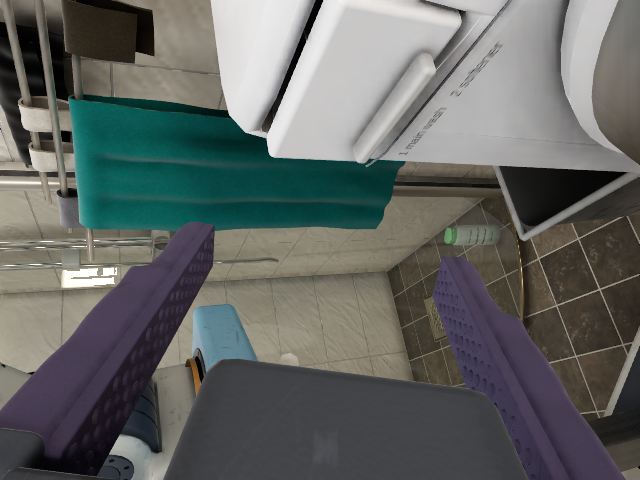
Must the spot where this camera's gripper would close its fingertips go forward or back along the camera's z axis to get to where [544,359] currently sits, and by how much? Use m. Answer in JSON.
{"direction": "back", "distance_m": 0.055}

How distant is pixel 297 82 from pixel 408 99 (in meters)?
0.056

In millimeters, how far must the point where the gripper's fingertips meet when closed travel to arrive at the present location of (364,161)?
127

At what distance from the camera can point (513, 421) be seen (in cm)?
9.7

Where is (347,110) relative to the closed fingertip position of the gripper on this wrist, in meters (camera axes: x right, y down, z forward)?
(0.013, -0.078, 0.084)

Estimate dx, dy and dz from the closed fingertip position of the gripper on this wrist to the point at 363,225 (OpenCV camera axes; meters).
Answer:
(0.093, -0.039, 0.853)

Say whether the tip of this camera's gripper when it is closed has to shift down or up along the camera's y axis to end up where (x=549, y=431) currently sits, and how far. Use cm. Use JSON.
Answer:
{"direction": "down", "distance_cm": 3.0}

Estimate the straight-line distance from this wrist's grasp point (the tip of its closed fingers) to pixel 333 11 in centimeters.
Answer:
10.5

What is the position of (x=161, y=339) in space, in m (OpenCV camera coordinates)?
(-0.040, 0.025, 0.117)

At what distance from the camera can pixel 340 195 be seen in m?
0.941

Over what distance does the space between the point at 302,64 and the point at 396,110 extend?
5.3 cm

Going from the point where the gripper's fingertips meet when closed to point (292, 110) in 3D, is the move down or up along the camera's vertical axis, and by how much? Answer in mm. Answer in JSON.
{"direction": "up", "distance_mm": 76}

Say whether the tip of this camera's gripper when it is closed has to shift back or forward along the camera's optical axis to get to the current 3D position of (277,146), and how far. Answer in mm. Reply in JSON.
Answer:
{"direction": "forward", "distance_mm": 104}

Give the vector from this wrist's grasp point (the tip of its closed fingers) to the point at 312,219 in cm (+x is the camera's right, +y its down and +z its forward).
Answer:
(-1.8, -5.0, 78.8)

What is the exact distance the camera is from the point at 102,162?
0.750 metres

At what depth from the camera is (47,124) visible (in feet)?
2.512

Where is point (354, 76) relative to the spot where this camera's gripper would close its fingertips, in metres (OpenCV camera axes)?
(0.015, -0.088, 0.060)

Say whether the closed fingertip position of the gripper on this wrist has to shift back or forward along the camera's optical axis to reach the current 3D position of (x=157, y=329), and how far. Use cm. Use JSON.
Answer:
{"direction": "back", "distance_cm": 5.7}

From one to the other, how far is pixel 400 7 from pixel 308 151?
0.343ft

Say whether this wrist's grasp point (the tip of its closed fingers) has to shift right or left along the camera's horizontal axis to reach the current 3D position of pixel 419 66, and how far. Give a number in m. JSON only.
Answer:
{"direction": "right", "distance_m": 0.045}
